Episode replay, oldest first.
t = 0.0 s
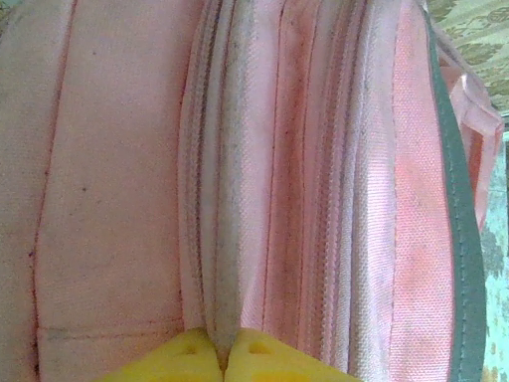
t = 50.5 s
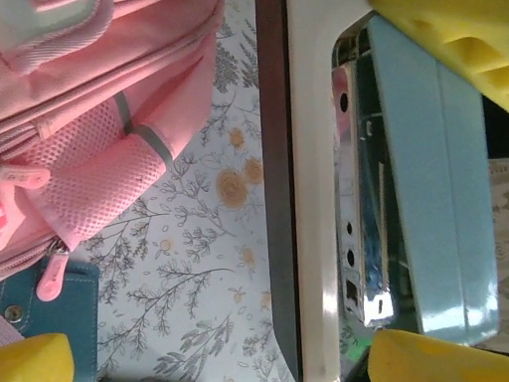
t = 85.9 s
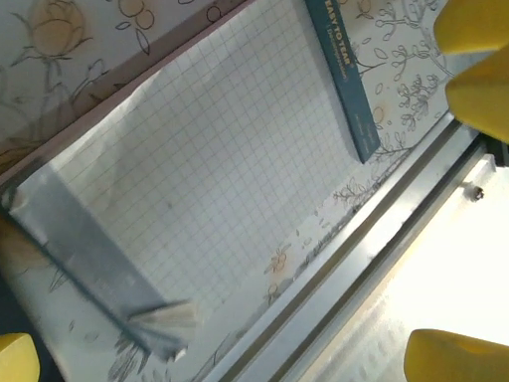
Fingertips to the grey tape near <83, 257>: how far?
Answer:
About 0.057 metres from the grey tape near <83, 257>.
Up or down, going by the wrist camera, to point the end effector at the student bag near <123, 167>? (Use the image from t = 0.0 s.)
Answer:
Should be up.
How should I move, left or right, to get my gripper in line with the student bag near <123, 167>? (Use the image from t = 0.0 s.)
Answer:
The student bag near <123, 167>? left.
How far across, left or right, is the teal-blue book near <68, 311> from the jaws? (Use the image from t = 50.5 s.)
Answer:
0.094 metres left.
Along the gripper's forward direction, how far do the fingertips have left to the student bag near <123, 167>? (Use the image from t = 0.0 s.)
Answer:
That'd be 0.017 metres.
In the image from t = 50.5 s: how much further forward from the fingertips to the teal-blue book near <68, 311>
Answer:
I'd say 0.118 metres.
